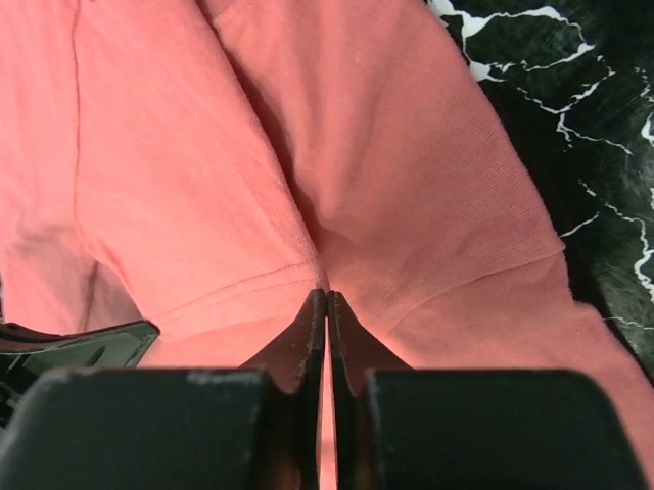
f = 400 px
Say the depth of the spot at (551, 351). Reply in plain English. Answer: The depth of the spot at (551, 351) is 134mm.
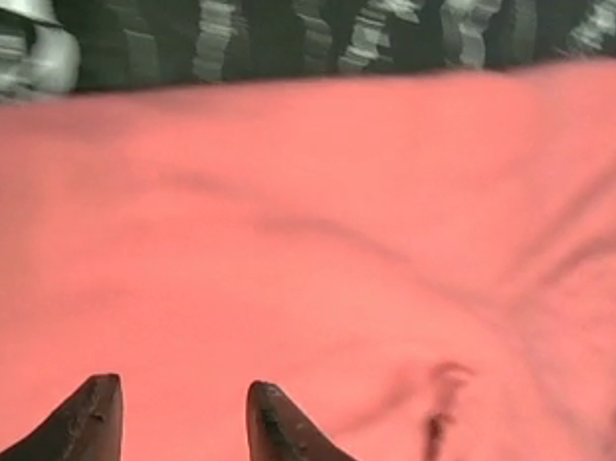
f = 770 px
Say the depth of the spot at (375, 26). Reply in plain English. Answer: The depth of the spot at (375, 26) is 275mm.
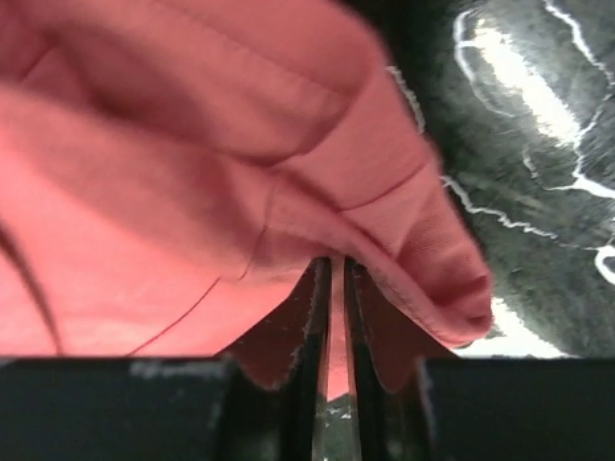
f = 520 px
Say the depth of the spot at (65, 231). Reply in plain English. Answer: The depth of the spot at (65, 231) is 145mm.
